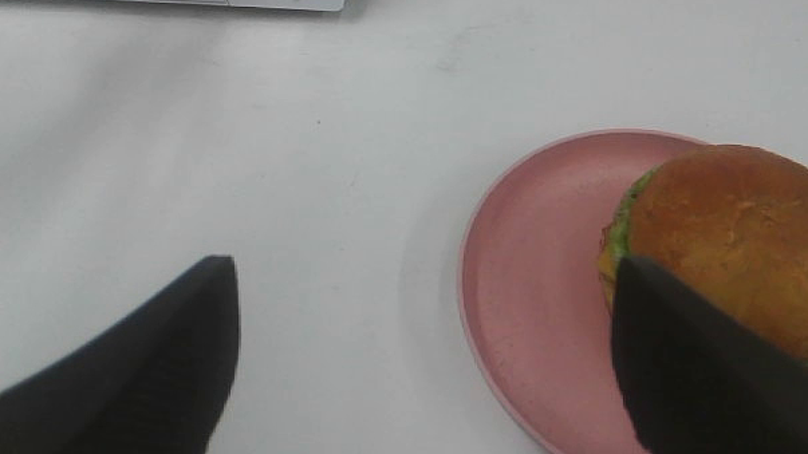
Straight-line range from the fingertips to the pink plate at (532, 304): 25.3 cm.
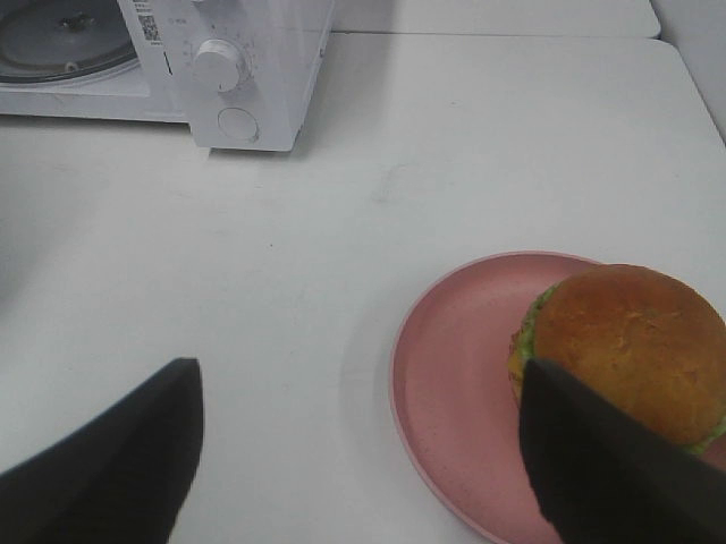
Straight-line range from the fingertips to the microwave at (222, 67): 38.4 cm.
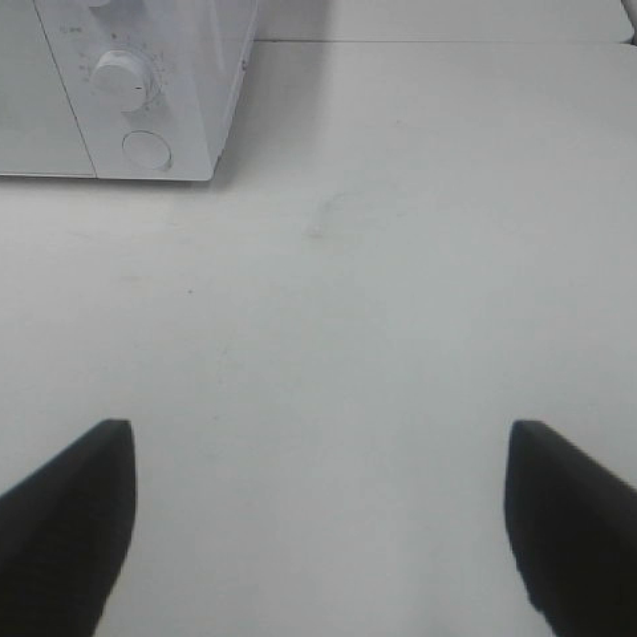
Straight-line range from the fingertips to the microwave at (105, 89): 39.3 cm.
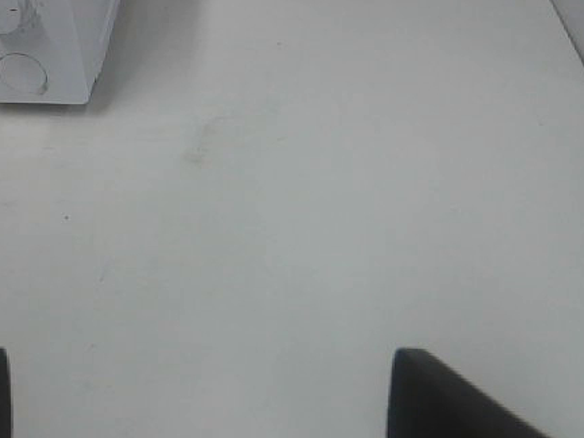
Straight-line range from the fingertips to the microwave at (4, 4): 38.4 cm.
